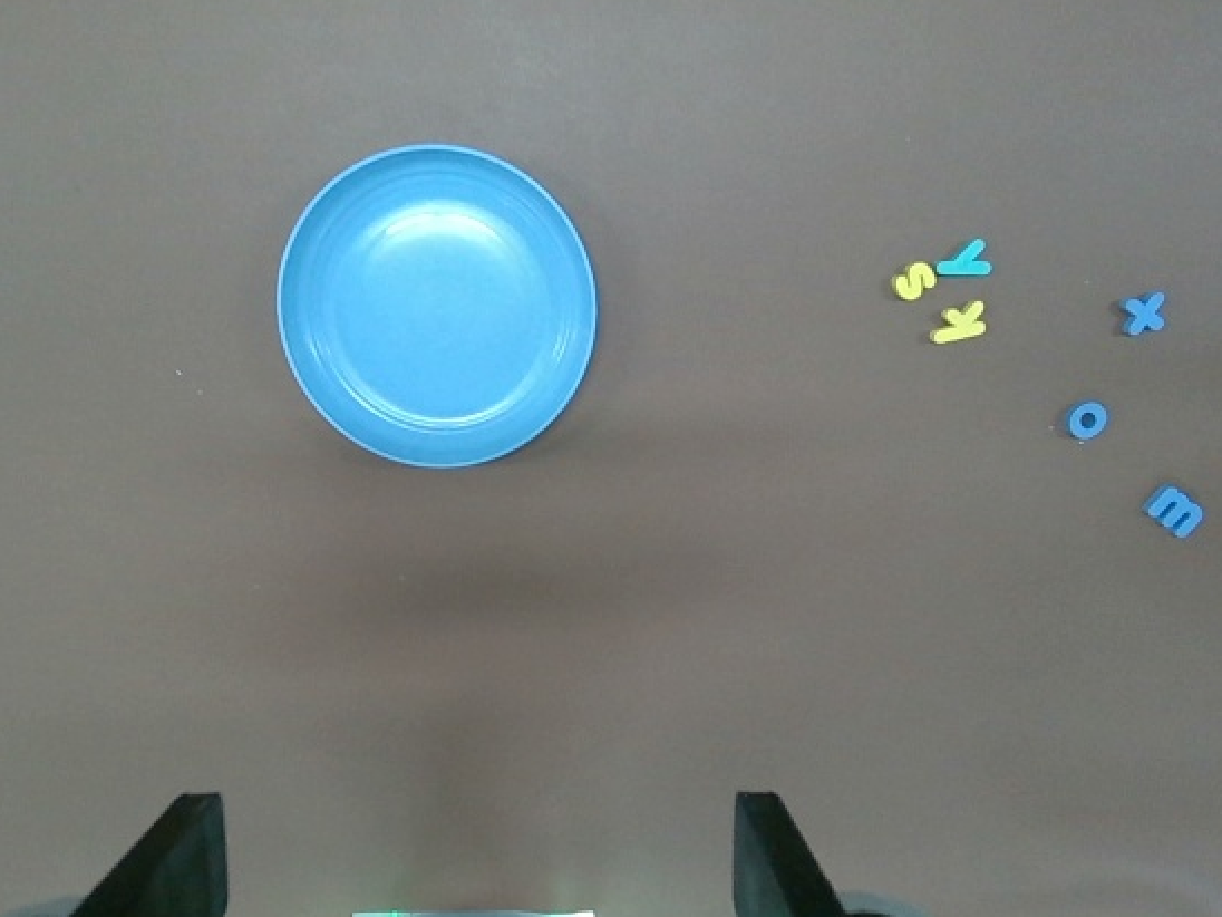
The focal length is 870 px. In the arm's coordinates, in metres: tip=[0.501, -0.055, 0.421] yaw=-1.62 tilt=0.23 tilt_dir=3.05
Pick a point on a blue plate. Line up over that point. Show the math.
Blue plate: at (433, 280)
Going straight down, the gripper lands at: (526, 380)
Error right in the picture ~ -0.056 m
Error up in the picture ~ 0.064 m
Picture right, in the arm's axes = (cos(yaw), sin(yaw)) = (cos(-1.62), sin(-1.62)) = (-0.049, -0.999)
Picture up, in the arm's axes = (-sin(yaw), cos(yaw)) = (0.999, -0.049)
Move = error right * picture right + error up * picture up = -0.056 * (-0.049, -0.999) + 0.064 * (0.999, -0.049) = (0.067, 0.053) m
New position = tip + move = (0.501, -0.055) + (0.067, 0.053) = (0.568, -0.002) m
Length of the move = sqrt(0.067**2 + 0.053**2) = 0.085 m
Lined up to begin with (within 0.02 m)? 0.085 >= 0.02, so no
